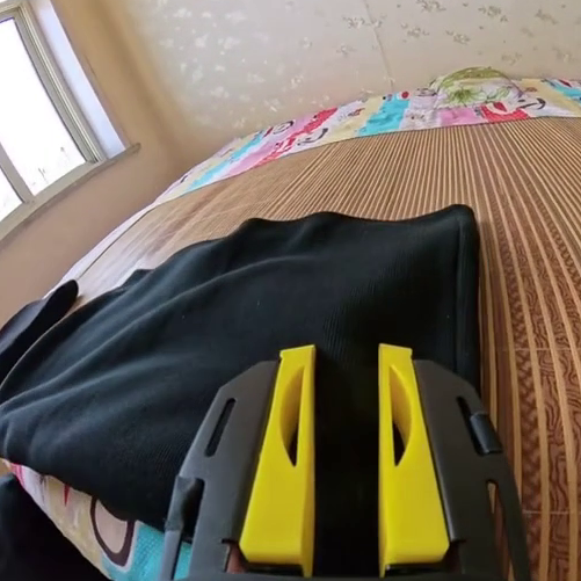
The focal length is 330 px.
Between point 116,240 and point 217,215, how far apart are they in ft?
1.95

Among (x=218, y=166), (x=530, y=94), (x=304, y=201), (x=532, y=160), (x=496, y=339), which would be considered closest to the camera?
(x=496, y=339)

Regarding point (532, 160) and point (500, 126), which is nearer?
point (532, 160)

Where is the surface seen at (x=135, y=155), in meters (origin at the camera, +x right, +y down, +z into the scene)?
(-0.953, -0.841, 1.854)

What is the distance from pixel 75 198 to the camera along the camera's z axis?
161.2 centimetres

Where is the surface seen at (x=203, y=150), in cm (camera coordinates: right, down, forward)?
(-55.9, -89.2, 199.4)

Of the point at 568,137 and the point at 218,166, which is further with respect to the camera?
the point at 218,166

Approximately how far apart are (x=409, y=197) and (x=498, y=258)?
20.2cm

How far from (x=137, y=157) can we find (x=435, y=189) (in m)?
1.96

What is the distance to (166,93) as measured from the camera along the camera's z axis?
1806 millimetres

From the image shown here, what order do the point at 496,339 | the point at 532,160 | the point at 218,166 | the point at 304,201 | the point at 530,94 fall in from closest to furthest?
the point at 496,339, the point at 532,160, the point at 304,201, the point at 530,94, the point at 218,166

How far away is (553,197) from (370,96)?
1.45 meters

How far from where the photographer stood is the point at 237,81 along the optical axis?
5.440ft

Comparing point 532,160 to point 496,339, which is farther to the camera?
point 532,160

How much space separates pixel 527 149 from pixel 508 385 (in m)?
0.51

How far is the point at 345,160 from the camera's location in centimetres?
69.8

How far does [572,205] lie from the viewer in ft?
0.92

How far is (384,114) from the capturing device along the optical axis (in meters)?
1.07

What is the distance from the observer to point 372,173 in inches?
22.41

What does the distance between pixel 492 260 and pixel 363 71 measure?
157.1cm

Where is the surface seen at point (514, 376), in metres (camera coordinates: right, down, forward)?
(0.137, 0.048, 0.164)

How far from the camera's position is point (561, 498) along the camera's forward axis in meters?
0.10

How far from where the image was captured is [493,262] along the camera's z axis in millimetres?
257
